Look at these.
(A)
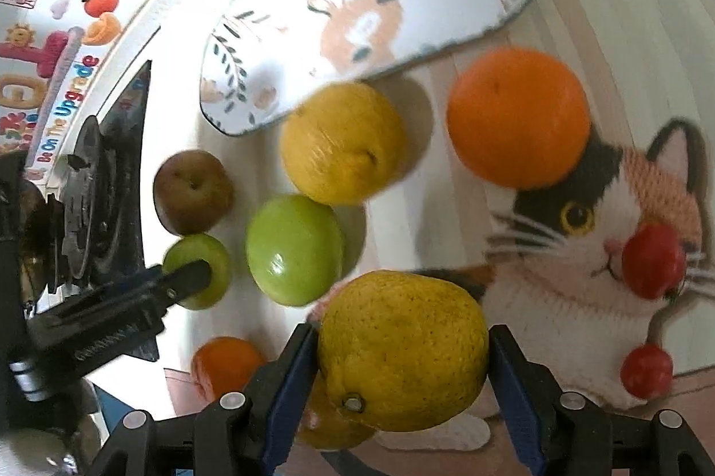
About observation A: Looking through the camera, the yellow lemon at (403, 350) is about nine centimetres away.
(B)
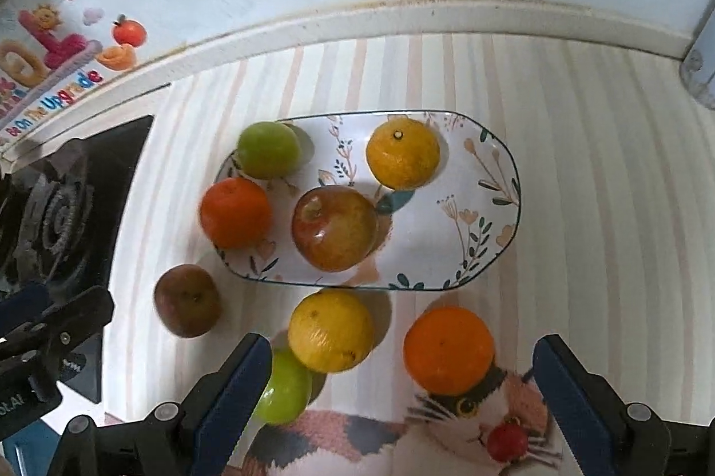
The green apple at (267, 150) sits twenty-eight centimetres from the camera.
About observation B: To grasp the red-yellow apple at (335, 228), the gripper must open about six centimetres.
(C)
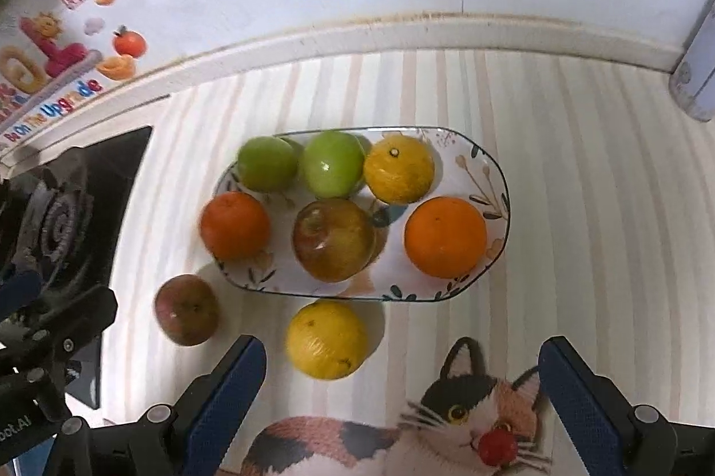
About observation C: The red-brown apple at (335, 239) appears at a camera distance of twenty-five centimetres.
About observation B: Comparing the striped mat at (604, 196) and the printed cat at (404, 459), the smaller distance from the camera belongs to the printed cat.
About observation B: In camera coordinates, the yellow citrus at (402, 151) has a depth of twenty-five centimetres.
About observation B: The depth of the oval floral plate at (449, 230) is twenty-nine centimetres.
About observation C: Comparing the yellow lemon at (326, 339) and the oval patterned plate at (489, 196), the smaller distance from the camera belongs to the yellow lemon.
